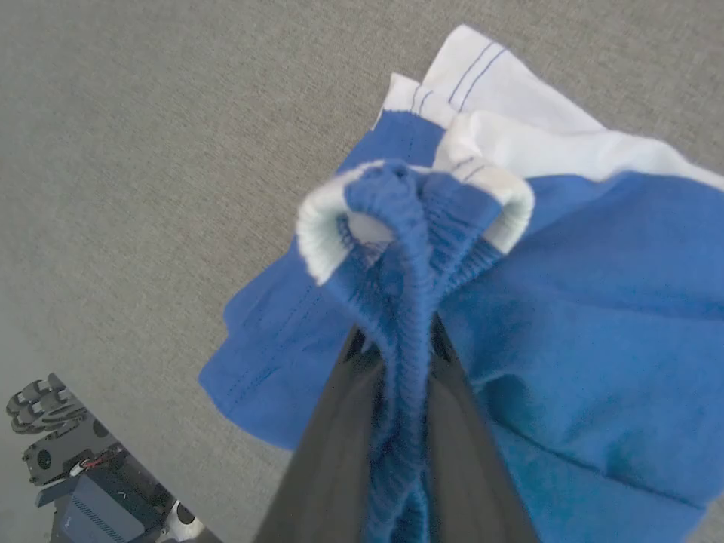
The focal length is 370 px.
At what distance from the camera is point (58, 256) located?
8.26 inches

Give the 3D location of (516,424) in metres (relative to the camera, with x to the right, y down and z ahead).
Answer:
(0.050, 0.049, 0.117)

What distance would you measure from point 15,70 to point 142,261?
157mm

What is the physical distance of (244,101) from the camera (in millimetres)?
173

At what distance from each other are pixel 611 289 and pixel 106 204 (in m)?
0.230

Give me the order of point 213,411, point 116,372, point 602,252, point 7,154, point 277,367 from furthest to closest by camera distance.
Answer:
point 7,154 > point 116,372 > point 213,411 > point 277,367 > point 602,252

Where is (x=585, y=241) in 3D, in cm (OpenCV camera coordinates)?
(7.2, -1.0, 11.5)

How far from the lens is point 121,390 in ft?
0.646

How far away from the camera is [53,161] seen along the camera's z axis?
0.211 meters

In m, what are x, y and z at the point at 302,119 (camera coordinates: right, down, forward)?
(-0.026, -0.066, 0.164)

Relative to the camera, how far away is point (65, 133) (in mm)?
208

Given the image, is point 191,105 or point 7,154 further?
point 7,154

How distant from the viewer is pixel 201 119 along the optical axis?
18.0 cm

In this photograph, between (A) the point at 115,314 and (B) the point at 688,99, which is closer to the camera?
(B) the point at 688,99

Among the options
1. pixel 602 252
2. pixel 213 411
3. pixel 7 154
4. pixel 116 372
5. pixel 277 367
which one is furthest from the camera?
pixel 7 154

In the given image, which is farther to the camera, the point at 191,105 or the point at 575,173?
the point at 191,105

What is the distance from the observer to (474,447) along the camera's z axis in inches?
2.38

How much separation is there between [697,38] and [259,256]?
19.3 cm

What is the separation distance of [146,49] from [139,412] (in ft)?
0.608

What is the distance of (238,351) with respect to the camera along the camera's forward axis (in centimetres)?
15.4

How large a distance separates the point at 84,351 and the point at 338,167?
17.1 cm

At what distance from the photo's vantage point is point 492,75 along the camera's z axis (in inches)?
5.43

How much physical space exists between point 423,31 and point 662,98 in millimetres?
96
